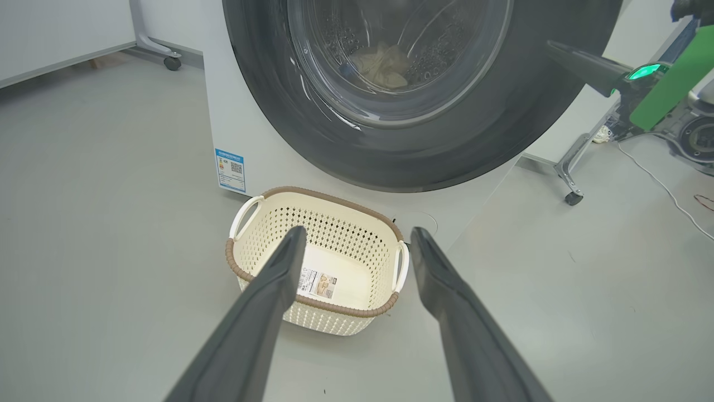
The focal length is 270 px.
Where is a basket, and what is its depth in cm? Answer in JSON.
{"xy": [355, 247], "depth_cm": 61.4}
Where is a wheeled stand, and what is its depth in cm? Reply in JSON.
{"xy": [172, 62], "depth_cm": 115.3}
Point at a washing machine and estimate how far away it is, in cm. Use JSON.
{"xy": [385, 99], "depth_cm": 47.6}
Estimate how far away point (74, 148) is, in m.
0.694
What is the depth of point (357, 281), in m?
0.595
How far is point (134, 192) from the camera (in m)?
0.636
